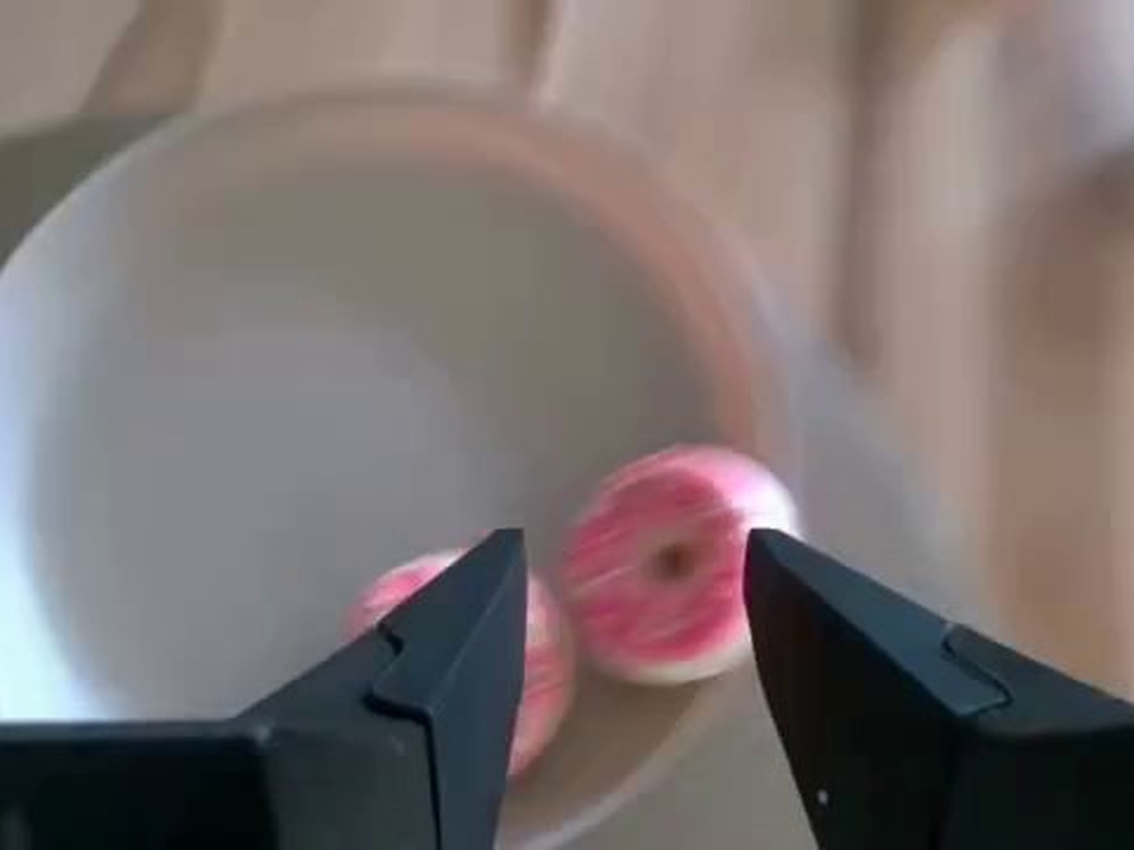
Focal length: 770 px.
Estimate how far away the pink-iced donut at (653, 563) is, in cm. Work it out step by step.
Physical span ≈ 5.1 cm
Edge pixels: (626, 678), (716, 450)
Span in pixels = sqrt((716 - 626)^2 + (678 - 450)^2) = 245 px
Distance = focal length * physical span / span in pixels = 770 * 5.1 / 245 = 16.0 cm
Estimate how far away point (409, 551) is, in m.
0.178
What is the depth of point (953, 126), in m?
0.226
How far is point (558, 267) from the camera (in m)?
0.200
